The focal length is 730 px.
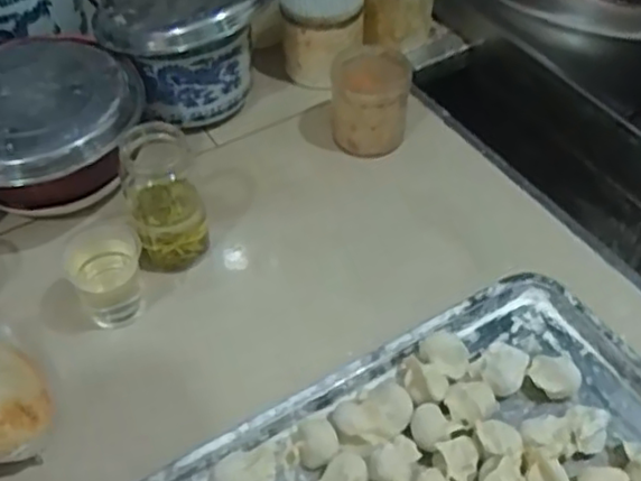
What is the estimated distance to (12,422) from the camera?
546mm

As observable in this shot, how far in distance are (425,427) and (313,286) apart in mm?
187

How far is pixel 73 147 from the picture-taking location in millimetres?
644

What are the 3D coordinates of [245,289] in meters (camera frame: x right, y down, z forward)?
(-0.072, 0.047, 0.702)

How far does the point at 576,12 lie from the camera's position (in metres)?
0.986

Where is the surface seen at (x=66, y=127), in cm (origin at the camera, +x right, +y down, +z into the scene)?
(-22.7, -10.1, 64.8)

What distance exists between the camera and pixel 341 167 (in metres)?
0.808

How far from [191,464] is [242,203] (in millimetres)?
292

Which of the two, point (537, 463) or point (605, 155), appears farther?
point (605, 155)

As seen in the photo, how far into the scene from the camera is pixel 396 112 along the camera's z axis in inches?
30.06

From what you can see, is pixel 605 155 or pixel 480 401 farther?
pixel 605 155

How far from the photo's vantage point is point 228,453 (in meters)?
0.570

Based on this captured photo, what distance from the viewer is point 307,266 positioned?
28.33 inches

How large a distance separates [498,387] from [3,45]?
1.943ft

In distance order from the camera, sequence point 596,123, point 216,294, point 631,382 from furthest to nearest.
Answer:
point 596,123, point 216,294, point 631,382

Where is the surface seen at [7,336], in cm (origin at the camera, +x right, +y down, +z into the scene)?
(-26.5, 8.1, 61.5)

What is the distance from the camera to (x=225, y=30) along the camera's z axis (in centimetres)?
71.4

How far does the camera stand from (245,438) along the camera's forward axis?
578 mm

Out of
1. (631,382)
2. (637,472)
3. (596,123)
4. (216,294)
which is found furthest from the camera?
(596,123)

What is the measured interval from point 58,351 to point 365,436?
10.95 inches

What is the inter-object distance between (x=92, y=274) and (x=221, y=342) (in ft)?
0.430

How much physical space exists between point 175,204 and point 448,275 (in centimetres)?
26.7
